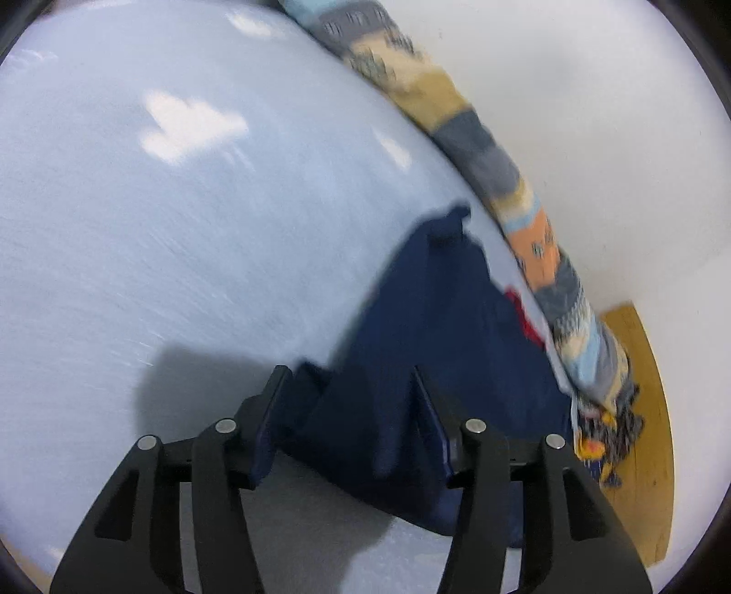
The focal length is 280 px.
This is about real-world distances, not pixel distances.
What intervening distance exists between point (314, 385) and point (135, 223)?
4.68 inches

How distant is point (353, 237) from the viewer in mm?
206

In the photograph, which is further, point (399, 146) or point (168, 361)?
point (399, 146)

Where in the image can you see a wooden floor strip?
[649,411]

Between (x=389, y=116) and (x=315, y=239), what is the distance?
0.39m

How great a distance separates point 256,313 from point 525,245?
0.64 m

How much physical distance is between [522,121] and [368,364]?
3.628 feet

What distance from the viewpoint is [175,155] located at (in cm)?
12.8

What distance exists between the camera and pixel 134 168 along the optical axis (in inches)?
4.20

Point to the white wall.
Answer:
[594, 114]

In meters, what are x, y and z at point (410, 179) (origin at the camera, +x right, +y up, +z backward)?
(0.076, 0.159, -0.340)

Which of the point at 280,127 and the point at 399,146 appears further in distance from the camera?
the point at 399,146

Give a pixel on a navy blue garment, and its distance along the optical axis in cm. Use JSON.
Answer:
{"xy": [434, 329], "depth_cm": 20.3}

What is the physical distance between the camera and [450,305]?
0.23 m

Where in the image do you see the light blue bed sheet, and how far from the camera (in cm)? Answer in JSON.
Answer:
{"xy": [183, 220], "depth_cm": 12.0}

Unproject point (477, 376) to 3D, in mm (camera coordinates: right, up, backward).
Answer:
(104, -64, -215)

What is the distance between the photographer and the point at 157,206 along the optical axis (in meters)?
0.11

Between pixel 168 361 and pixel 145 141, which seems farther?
pixel 145 141

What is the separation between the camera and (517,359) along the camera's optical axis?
0.959 feet

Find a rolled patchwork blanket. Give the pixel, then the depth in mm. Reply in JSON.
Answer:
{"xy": [480, 151], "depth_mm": 492}

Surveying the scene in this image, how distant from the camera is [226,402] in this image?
10.4 centimetres

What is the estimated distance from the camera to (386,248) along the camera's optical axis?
0.23m
